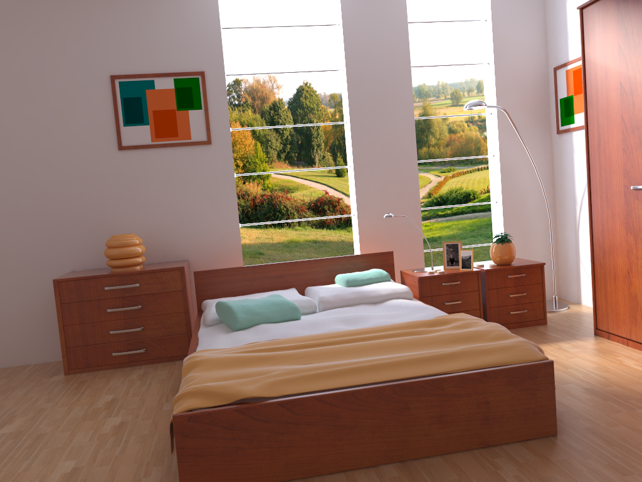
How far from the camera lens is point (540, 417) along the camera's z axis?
84.1 inches

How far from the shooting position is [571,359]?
119 inches

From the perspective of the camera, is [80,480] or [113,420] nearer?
[80,480]

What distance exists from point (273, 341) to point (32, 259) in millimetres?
2191

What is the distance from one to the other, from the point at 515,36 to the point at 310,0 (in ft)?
8.62

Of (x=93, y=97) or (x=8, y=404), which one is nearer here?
(x=8, y=404)

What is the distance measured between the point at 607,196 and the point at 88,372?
3.37 m

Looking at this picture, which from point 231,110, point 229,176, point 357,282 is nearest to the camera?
point 357,282

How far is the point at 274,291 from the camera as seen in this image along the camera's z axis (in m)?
3.72

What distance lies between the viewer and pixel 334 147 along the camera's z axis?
6269 millimetres

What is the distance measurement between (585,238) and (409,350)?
8.23ft

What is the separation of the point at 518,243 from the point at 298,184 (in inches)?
104

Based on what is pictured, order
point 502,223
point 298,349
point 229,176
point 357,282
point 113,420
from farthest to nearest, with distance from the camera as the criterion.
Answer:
point 502,223
point 229,176
point 357,282
point 113,420
point 298,349

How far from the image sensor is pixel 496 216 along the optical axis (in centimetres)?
456

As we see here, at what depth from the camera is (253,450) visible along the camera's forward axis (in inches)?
76.6

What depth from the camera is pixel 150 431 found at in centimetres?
253

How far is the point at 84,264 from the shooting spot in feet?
12.9

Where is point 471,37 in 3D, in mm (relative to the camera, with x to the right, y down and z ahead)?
(1650, -2229, 6111)

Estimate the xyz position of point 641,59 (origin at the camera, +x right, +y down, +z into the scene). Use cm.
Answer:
(166, -94, 288)

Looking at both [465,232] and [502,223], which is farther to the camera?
[465,232]

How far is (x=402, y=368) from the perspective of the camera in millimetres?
2133

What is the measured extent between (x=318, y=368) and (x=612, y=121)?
7.35 ft

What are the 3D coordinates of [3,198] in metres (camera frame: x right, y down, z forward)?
(-2.17, -0.29, 3.80)
